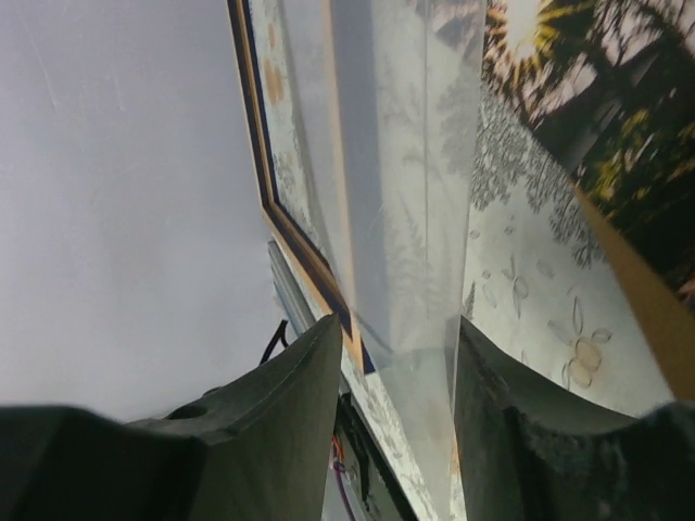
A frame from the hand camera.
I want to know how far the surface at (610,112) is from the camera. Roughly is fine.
10 centimetres
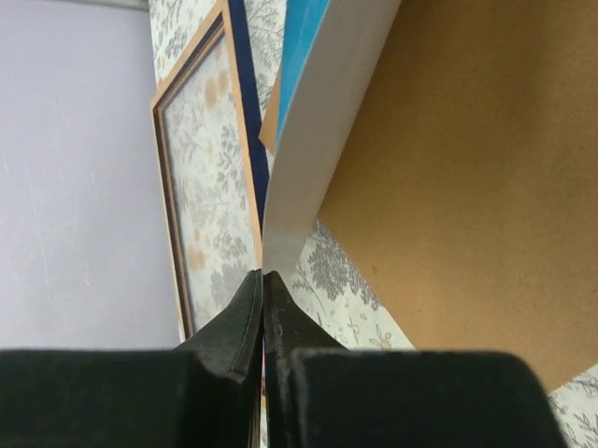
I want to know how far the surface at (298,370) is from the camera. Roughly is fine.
3 centimetres
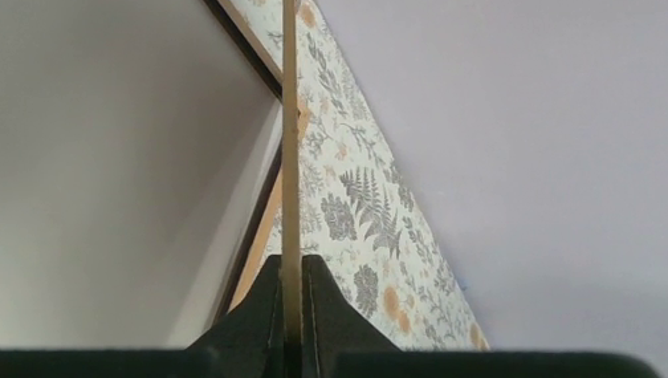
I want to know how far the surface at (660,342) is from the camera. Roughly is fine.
87 centimetres
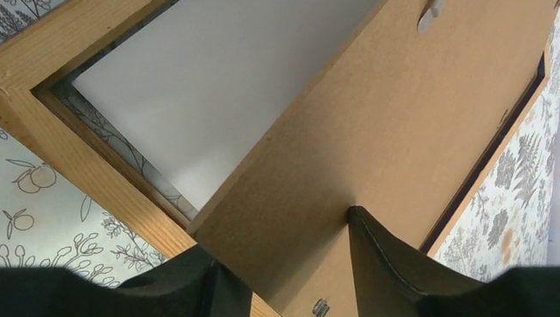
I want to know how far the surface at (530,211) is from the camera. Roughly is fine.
58 centimetres
